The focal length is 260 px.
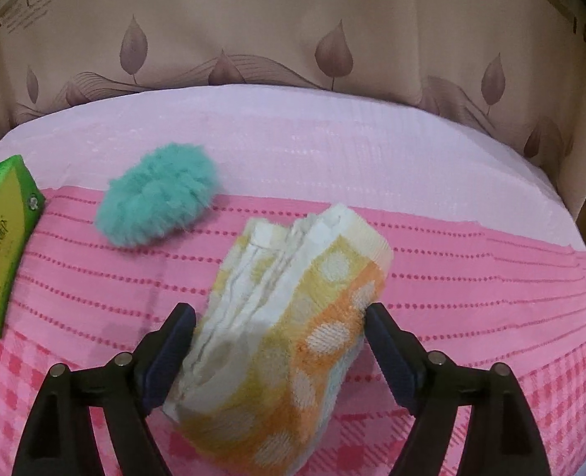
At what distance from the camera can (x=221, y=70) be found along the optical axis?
278mm

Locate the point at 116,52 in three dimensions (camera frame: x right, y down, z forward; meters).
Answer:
(-0.256, -0.276, 0.231)

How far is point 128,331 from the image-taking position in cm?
10.6

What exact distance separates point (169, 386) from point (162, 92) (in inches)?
14.17

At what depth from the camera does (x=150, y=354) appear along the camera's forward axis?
6.9cm

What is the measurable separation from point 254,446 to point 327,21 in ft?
1.186

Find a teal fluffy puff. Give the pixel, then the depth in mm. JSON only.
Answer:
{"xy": [157, 197], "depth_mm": 128}

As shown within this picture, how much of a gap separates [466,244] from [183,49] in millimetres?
389

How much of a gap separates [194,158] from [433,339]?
0.178 meters

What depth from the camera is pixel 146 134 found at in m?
0.214

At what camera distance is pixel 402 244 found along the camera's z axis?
6.31 inches

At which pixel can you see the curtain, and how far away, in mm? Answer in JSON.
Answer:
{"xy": [281, 40], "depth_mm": 244}

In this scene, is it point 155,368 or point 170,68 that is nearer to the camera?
point 155,368

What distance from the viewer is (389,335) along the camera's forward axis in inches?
3.35

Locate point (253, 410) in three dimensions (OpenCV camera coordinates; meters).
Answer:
(-0.013, 0.062, 0.076)

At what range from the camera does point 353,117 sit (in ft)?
0.840

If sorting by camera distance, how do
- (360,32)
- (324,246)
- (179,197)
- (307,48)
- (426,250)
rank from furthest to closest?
(307,48) → (360,32) → (426,250) → (179,197) → (324,246)

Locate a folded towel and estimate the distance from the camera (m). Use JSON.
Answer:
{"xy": [281, 349], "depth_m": 0.089}

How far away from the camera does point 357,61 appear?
0.252 metres

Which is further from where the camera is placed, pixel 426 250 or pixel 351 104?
pixel 351 104
